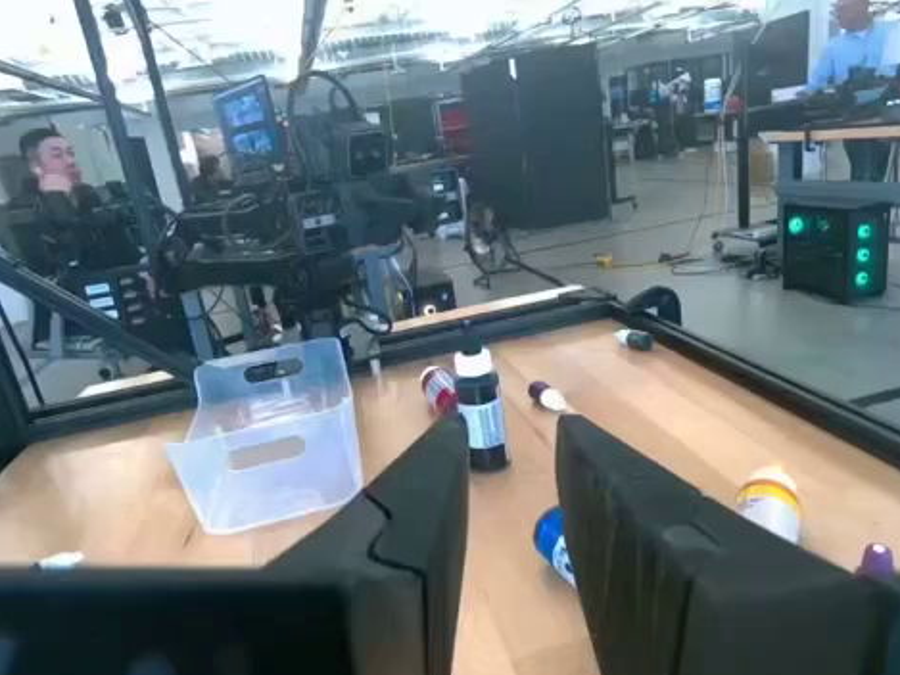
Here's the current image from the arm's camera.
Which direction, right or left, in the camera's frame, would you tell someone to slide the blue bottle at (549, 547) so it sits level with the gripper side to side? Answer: Left.
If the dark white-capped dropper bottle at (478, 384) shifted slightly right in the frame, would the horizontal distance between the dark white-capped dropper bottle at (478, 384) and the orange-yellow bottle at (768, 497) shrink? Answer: Yes.
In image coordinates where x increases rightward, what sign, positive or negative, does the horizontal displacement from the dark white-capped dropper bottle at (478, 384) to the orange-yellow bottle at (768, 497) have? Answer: Positive.
